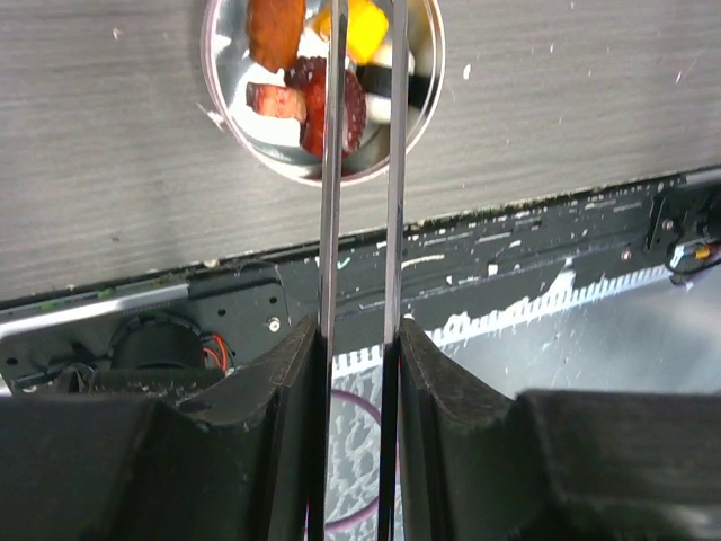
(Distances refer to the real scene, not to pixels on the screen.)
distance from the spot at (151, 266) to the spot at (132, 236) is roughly 0.026m
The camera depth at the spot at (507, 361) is 0.497m.
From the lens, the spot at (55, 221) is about 0.279m away.
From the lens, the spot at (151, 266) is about 0.314m away.
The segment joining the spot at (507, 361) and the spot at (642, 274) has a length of 0.198m.
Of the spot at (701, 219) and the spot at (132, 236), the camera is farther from the spot at (701, 219).
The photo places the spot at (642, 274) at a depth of 0.522m.
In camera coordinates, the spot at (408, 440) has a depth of 0.093m.
